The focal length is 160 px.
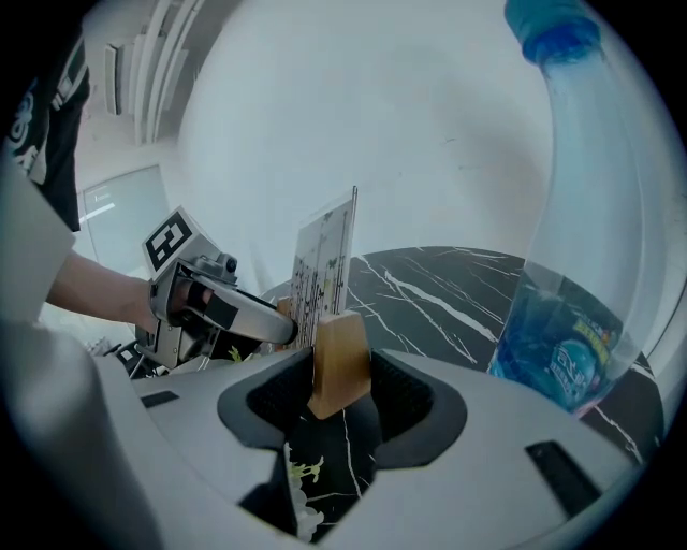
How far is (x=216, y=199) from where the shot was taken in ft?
3.534

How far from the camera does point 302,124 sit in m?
0.471

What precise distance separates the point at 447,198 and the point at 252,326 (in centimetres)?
50.2

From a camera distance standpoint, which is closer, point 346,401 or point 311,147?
point 346,401

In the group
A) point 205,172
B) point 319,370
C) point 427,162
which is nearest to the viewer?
point 319,370

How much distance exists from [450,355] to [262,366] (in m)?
0.180

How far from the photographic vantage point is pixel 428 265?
13.79 inches

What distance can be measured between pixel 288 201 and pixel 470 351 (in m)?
0.780

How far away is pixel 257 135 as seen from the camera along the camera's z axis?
1.955ft

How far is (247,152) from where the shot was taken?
0.672m

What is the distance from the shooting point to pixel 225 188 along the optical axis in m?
0.929

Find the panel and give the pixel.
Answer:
(321,269)

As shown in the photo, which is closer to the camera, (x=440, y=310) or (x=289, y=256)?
(x=440, y=310)

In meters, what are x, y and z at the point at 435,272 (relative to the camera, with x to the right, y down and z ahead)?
(0.194, -0.001, 0.315)

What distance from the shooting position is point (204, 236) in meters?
0.131

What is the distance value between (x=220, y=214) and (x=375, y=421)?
1597 mm

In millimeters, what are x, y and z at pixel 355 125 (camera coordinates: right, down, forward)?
(38, -455, 397)

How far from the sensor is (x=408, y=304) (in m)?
0.252
